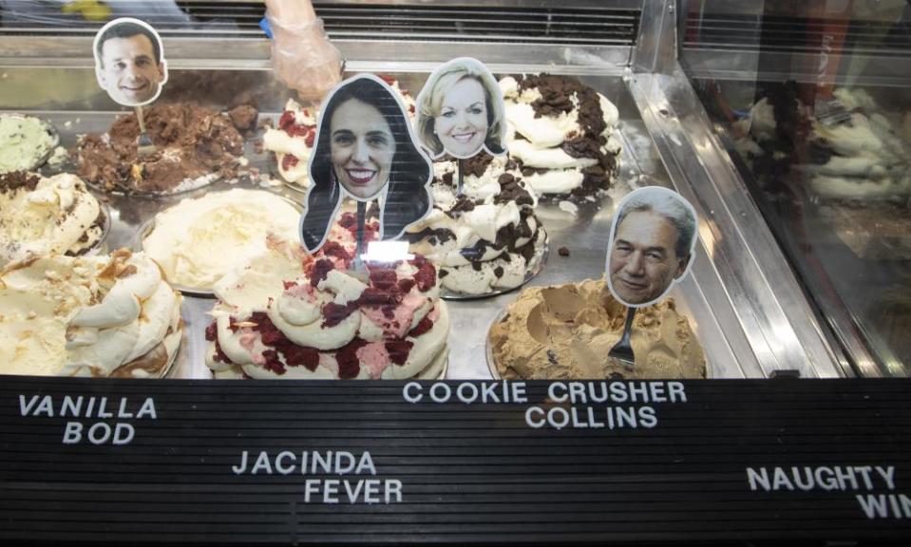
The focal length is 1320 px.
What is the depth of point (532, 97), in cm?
188.1
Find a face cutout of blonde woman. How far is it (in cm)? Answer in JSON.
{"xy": [462, 111], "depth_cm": 143.4}
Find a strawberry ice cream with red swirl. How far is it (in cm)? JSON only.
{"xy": [328, 317], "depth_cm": 141.6}
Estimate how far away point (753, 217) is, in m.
1.727
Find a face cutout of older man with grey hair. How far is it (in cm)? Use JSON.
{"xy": [650, 245], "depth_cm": 136.3}
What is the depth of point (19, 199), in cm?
168.2
